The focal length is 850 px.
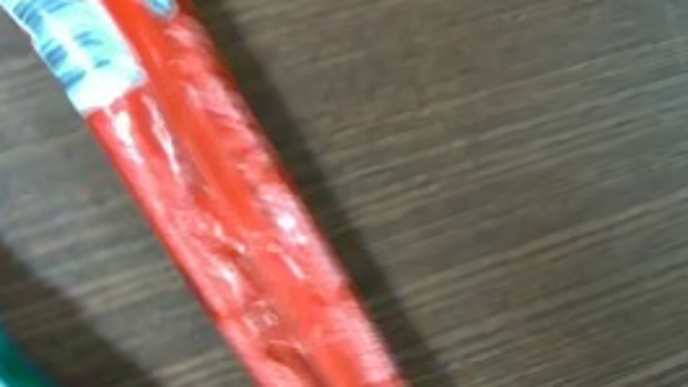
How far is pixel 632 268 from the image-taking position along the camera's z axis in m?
0.178

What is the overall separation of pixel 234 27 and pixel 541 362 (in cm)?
9.4

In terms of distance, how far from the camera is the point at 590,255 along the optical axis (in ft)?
0.581

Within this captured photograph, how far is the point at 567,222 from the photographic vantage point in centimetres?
17.6

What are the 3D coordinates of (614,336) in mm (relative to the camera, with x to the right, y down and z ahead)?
(59, 31, 179)

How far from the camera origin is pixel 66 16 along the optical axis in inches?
6.18

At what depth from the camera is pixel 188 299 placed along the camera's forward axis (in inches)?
6.76

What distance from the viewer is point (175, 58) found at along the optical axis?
15.7 cm

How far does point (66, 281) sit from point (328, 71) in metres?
0.064

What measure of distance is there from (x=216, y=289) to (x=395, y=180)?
41 mm

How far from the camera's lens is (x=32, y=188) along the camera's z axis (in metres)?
0.169

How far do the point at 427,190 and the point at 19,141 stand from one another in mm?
77

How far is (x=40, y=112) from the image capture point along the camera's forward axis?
0.551ft

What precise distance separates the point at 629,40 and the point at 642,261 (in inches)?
1.91

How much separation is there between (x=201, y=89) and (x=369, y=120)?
0.112ft

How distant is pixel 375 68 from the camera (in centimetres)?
17.1

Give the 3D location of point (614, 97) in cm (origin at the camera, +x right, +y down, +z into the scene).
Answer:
(5.8, -2.1, 17.5)

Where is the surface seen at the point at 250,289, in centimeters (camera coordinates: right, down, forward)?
(-1.6, 1.7, 15.9)
